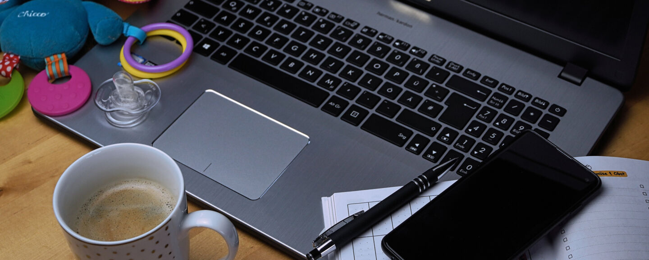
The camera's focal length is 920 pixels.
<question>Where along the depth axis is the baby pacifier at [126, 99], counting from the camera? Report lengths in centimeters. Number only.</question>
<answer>73</answer>
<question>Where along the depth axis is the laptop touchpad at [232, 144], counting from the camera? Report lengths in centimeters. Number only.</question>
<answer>71</answer>
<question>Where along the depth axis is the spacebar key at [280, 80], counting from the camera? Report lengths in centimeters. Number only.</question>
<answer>76</answer>
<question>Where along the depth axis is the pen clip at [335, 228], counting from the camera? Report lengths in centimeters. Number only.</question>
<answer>65</answer>
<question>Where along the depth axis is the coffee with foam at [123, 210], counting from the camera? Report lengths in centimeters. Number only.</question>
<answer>61</answer>
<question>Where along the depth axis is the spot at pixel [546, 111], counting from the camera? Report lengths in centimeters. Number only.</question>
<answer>72</answer>
